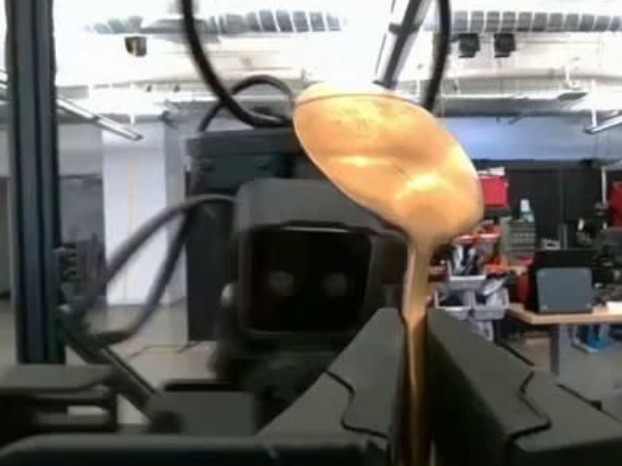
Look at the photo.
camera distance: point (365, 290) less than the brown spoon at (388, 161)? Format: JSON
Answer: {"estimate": false}
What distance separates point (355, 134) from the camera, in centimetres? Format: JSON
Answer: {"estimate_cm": 10.1}
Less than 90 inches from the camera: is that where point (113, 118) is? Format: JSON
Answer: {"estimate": false}
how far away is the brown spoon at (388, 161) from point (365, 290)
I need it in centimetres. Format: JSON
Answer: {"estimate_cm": 9.0}
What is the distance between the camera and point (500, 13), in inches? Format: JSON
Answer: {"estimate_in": 144.2}
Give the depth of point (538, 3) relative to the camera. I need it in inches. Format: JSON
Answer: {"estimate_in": 141.2}
